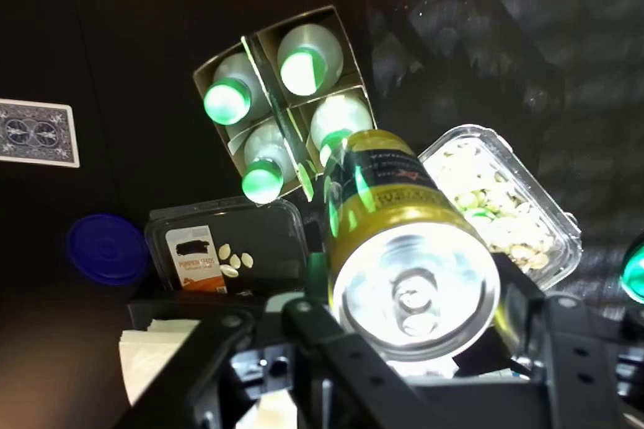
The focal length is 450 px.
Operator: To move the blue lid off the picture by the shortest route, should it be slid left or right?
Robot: left
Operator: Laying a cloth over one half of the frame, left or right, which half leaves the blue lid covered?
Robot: left
